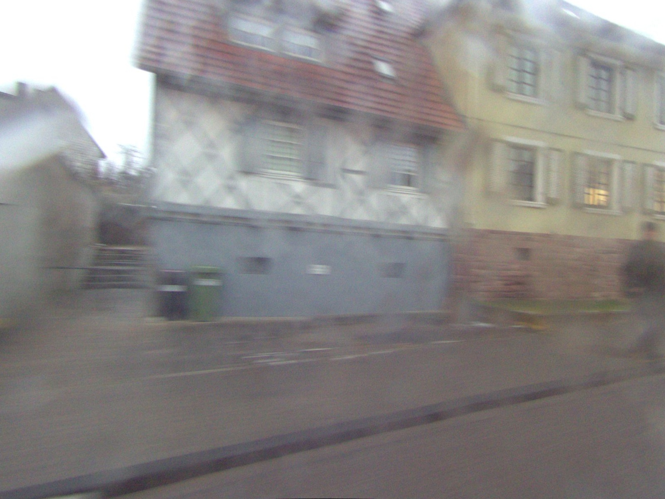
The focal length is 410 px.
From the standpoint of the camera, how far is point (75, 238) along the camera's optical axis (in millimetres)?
12236

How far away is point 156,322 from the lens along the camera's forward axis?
7.63m

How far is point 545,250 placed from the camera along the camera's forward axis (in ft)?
38.2

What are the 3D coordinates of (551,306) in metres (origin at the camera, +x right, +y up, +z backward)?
(5.19, -1.30, -9.73)

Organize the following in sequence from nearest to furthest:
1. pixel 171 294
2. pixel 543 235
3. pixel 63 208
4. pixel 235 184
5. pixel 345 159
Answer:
pixel 171 294, pixel 235 184, pixel 345 159, pixel 63 208, pixel 543 235

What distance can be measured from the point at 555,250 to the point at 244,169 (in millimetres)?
8999

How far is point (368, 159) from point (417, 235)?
90.2 inches

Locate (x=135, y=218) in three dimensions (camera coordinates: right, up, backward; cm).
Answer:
(-984, 146, -2037)

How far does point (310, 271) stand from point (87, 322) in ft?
14.7

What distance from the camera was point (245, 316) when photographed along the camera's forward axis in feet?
28.3

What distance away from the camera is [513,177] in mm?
11594

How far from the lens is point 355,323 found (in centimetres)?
808

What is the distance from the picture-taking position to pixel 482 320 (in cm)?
844

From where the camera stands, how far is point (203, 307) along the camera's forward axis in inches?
311

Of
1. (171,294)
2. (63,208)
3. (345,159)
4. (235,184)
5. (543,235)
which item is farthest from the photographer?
(543,235)

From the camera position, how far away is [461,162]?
10691 millimetres

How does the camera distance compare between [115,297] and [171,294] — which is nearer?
[171,294]

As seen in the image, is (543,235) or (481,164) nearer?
(481,164)

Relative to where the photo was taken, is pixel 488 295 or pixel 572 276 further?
pixel 572 276

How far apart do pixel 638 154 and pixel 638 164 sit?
0.93ft

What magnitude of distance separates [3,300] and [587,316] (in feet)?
39.2

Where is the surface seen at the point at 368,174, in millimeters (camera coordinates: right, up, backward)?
(843, 1693, -9669)

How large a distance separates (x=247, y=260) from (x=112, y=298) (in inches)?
134
